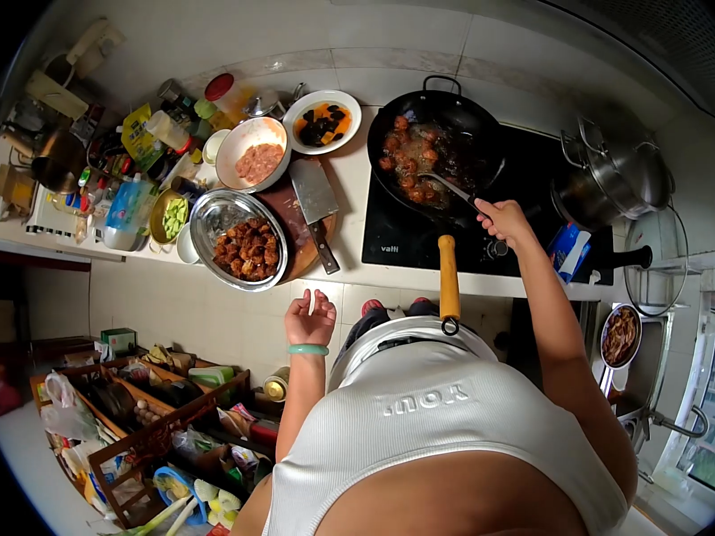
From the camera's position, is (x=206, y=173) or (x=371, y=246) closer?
(x=371, y=246)

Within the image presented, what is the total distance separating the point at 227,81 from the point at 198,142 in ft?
0.84

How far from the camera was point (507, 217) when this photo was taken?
1.306 feet

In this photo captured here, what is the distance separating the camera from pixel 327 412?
263mm

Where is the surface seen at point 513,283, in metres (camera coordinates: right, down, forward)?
(0.379, 0.040, 0.593)

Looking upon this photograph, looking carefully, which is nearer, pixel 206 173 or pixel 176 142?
pixel 176 142

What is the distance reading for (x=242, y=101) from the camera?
62.5cm

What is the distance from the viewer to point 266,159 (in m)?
0.64

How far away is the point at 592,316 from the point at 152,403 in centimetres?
175.9

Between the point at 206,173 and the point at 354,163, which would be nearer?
the point at 354,163

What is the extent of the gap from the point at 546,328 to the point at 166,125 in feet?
3.31

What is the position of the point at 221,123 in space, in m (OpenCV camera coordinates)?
(-0.449, -0.458, 0.719)

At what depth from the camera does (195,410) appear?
938 mm

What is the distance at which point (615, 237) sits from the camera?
590mm

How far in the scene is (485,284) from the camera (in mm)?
605

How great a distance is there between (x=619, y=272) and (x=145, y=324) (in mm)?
2852

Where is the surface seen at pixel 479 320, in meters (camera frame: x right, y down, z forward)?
(0.679, 0.300, 1.419)

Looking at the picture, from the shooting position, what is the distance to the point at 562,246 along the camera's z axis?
0.56 metres

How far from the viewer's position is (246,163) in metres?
0.65

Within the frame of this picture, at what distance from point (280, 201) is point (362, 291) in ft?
2.92

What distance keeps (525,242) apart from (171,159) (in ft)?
3.37
